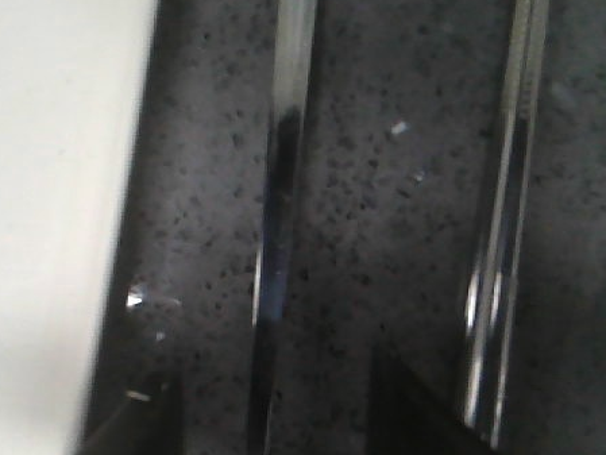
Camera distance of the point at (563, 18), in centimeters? about 15.5 centimetres
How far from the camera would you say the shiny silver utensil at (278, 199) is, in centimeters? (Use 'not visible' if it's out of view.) about 15.0 centimetres
